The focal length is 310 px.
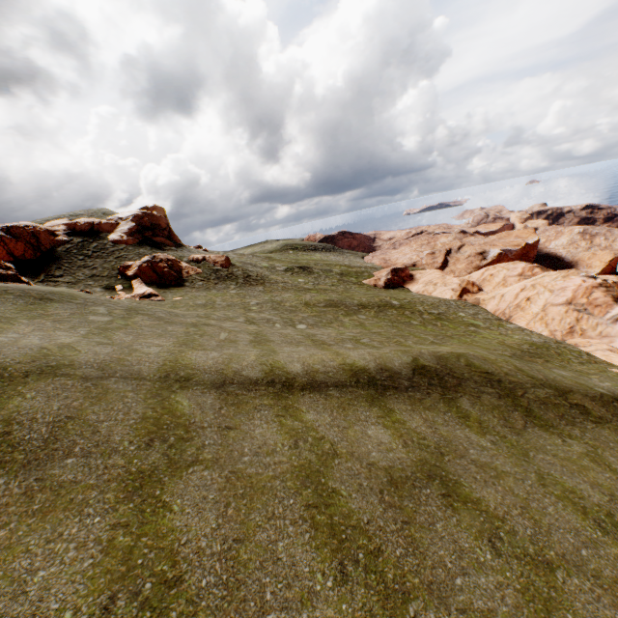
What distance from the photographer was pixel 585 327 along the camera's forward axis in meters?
27.3

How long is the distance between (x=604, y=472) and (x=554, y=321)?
81.6ft

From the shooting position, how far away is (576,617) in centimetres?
509

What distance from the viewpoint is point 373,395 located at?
35.6 feet

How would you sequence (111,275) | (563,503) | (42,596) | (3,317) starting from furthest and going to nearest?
1. (111,275)
2. (3,317)
3. (563,503)
4. (42,596)

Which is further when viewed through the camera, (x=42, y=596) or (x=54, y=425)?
(x=54, y=425)

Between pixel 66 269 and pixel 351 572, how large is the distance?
38137 mm

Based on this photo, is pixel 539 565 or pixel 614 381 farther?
pixel 614 381

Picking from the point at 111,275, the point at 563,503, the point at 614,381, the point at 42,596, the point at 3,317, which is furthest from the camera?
the point at 111,275

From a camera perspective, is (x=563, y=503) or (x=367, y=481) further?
(x=563, y=503)

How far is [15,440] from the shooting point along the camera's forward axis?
19.4ft

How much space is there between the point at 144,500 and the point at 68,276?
34.1 meters

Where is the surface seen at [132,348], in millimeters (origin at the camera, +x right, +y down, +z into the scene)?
(-6260, 1389, 10977)

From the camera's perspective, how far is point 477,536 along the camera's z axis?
20.5 feet

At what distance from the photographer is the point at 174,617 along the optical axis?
3.99 metres

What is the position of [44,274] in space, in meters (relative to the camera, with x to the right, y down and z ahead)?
(-26.04, -3.38, 30.47)

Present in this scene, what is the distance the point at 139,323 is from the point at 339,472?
12188mm

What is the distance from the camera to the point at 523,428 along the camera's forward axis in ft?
36.8

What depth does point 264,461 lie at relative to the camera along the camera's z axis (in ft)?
22.9

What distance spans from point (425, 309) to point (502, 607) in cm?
3114

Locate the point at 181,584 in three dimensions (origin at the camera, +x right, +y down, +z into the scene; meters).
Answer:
(-1.80, 3.88, 4.35)

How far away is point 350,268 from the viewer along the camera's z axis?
200ft

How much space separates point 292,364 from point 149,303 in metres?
21.0
